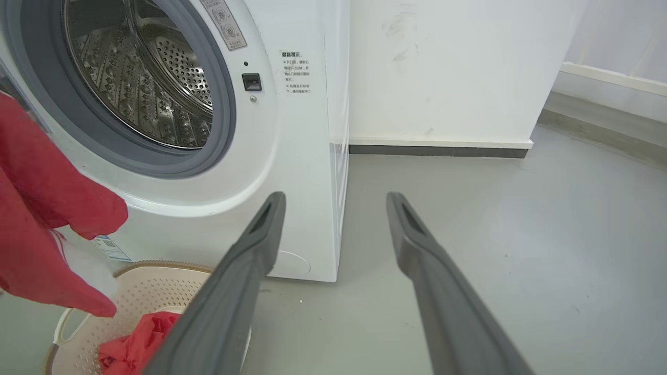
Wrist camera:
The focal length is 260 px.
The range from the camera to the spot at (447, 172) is 95.0 cm.
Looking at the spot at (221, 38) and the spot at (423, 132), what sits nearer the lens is the spot at (221, 38).
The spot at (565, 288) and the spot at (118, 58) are 120.7 cm apart.
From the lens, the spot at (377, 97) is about 91.2 cm away.
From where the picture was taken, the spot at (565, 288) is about 58.5 cm away.
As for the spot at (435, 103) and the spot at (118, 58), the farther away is the spot at (435, 103).
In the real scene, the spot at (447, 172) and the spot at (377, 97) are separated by 38.1 cm, point to point.
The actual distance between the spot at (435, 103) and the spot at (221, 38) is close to 77.6 cm.
